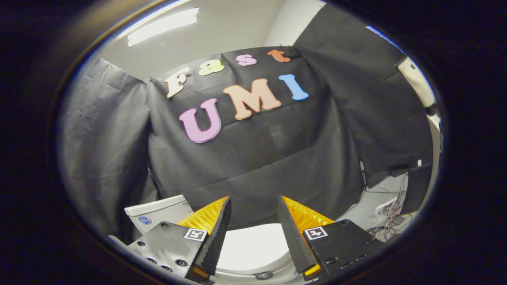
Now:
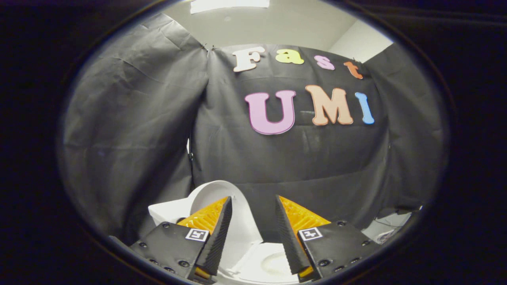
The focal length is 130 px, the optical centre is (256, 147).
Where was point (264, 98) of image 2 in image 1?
[193, 113]
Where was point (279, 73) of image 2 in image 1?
[202, 86]
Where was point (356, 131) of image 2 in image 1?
[288, 110]
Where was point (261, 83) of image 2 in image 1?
[188, 101]
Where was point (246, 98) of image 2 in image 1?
[180, 117]
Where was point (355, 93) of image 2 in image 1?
[279, 77]
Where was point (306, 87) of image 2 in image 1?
[224, 90]
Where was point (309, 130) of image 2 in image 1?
[237, 126]
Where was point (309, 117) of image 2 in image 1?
[233, 115]
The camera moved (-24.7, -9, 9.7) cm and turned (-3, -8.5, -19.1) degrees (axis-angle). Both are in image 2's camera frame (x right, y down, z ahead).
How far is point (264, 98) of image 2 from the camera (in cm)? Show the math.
In image 1: (193, 113)
Lens distortion: too large to triangulate
Depth by eye: about 73.3 cm
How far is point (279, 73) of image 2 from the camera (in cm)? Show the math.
In image 1: (202, 86)
Lens distortion: too large to triangulate
Depth by eye: about 73.1 cm
